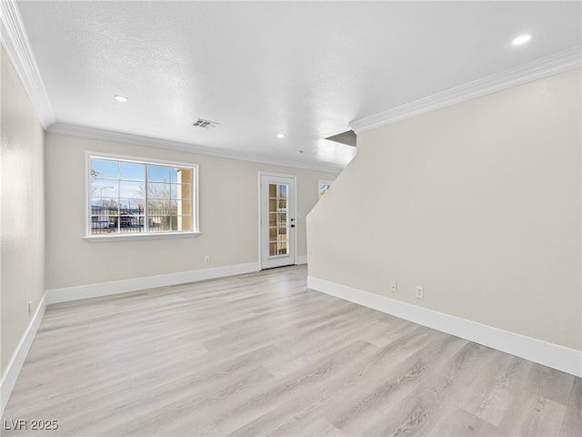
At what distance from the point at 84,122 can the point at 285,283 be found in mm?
3741

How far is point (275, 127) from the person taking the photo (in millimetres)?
3840

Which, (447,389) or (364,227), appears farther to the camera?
(364,227)

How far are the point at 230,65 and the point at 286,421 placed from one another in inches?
102

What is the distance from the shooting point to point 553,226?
216cm

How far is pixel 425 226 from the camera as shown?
2.95m

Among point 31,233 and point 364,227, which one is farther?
point 364,227

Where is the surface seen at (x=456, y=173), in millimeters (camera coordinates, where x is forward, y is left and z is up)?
(2709, -1642, 448)

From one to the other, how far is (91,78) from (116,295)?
2.99 meters

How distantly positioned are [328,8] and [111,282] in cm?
441

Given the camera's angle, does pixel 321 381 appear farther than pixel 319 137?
No

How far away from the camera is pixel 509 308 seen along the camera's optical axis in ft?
7.80

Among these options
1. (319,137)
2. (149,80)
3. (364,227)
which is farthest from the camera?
(319,137)

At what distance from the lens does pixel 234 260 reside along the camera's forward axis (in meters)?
5.46

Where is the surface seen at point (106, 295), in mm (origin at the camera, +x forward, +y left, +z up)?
(4023, 2721, -1135)

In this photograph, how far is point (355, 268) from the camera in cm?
371

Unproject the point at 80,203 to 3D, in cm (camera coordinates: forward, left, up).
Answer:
(385, 298, 21)

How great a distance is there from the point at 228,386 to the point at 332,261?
244 cm

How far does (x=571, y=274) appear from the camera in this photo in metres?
2.07

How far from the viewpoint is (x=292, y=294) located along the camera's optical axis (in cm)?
410

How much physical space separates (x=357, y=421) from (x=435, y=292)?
5.76ft

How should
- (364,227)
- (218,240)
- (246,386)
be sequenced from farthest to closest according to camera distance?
(218,240) > (364,227) > (246,386)

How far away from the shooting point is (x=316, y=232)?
4336mm
